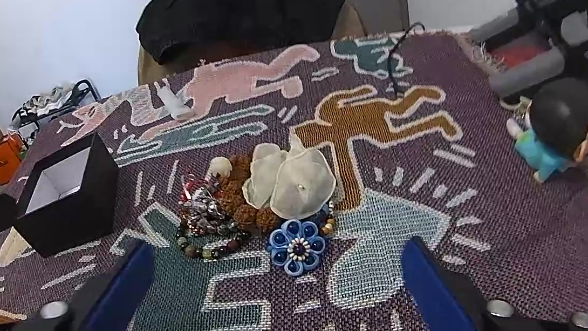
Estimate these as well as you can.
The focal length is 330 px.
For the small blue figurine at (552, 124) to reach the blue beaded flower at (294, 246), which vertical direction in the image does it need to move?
down
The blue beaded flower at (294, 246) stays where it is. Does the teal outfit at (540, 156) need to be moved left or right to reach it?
left
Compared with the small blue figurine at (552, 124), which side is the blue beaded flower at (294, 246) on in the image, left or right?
left
